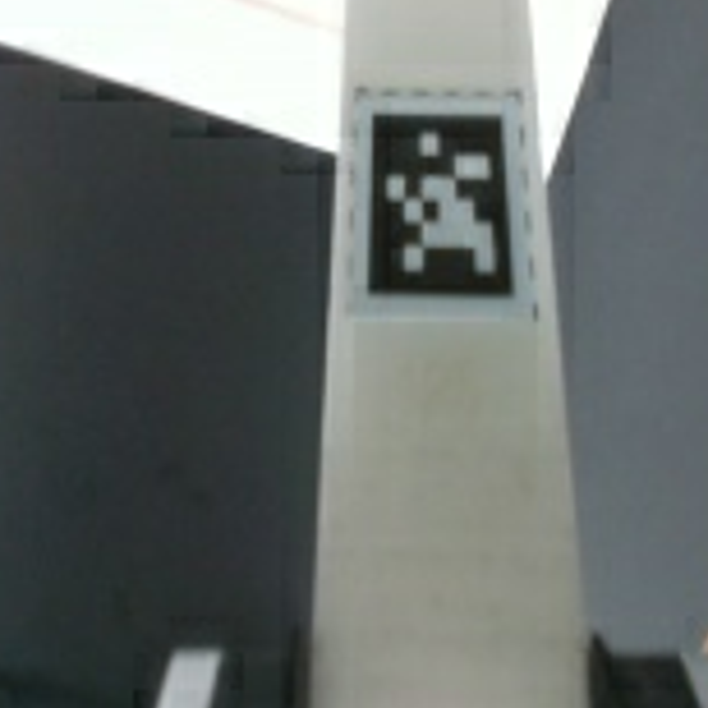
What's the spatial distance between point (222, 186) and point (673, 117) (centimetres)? 14 centimetres or so.
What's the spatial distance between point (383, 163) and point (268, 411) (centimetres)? 19 centimetres or so.
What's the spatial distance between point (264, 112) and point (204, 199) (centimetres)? 6 centimetres or so.
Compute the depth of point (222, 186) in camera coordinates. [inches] Point (222, 186) sits about 9 inches away.
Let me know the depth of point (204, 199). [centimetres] 24 centimetres.
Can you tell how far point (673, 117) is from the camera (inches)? I'd say 9 inches.
